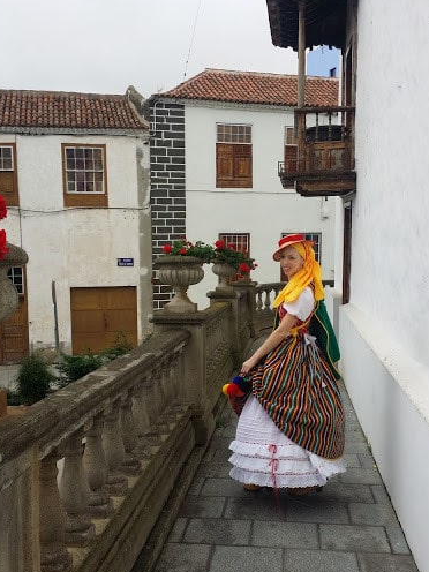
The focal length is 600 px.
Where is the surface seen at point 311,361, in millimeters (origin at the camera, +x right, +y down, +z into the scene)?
(663, 514, 4098)

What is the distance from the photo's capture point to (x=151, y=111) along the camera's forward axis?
57.5 feet

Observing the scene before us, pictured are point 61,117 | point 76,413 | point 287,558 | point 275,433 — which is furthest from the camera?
point 61,117

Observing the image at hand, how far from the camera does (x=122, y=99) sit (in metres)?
18.6

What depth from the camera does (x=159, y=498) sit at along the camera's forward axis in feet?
11.8

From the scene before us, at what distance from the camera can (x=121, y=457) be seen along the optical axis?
124 inches

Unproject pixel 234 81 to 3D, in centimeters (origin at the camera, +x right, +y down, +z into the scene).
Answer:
(62, -629, 1873)

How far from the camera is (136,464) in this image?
327 centimetres

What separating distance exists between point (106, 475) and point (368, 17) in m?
5.72

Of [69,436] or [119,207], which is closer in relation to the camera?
[69,436]

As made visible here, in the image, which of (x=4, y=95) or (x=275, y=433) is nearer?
(x=275, y=433)

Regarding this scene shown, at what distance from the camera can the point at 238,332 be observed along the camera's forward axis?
8.62 metres

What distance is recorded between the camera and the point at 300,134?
7852 millimetres

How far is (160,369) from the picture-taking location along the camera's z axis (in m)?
4.23

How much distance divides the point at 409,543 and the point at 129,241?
49.8 ft

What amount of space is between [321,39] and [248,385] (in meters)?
7.07

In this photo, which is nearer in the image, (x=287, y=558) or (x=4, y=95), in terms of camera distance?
(x=287, y=558)

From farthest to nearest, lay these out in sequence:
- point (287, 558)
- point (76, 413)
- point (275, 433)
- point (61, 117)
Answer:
1. point (61, 117)
2. point (275, 433)
3. point (287, 558)
4. point (76, 413)

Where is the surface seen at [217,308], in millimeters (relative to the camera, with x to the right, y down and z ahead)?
(33, 262, 6989)

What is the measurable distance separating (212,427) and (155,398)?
181 cm

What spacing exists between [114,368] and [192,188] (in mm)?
14921

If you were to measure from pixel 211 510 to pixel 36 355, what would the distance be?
1233 cm

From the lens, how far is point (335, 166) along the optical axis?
25.7 feet
